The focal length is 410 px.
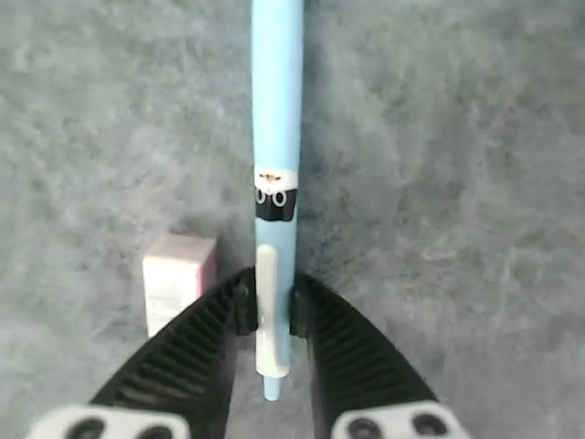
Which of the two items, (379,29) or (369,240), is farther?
(369,240)

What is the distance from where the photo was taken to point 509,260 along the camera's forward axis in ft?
0.402

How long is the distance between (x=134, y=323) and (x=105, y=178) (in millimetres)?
49

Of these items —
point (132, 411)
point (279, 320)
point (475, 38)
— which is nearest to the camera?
point (132, 411)

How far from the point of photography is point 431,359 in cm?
13.9

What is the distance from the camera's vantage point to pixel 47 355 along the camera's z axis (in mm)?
141

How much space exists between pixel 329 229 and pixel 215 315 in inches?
1.56

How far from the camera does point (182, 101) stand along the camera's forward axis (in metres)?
0.104

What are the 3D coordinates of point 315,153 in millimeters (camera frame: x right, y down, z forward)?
(4, -18, 109)

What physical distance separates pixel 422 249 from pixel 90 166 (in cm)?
9.6

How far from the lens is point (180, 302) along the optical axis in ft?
0.377

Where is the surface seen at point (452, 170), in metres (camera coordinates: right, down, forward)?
(0.041, -0.013, 0.111)

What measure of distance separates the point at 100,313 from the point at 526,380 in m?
0.145

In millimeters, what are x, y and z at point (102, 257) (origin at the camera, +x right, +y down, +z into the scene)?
(-60, 11, 124)

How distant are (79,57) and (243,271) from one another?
2.69 inches

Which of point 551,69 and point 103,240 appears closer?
point 551,69

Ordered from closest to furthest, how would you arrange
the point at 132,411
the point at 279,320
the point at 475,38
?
1. the point at 132,411
2. the point at 475,38
3. the point at 279,320

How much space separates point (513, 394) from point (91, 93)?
164mm

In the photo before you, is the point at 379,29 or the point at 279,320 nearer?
the point at 379,29

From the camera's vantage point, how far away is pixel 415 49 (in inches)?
3.85

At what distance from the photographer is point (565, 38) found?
9.6cm

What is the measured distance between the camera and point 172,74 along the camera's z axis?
0.332 ft

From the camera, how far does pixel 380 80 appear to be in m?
0.101
